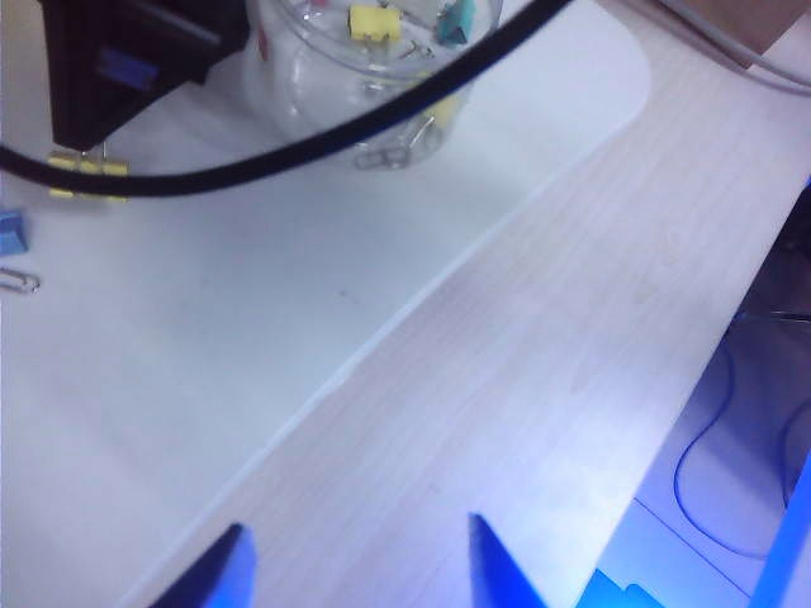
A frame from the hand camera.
**Question:** Would a 200 mm forward shift leave the gripper's fingertips beyond the yellow clip at (375, 24)?
**Answer:** no

**Question:** Would a leftward move of the gripper carry it away from the blue clip at (454, 25)?
**Answer:** yes

**Question:** which vertical way in the frame should the gripper move to stay clear of the blue clip at (454, 25)?
**Answer:** down

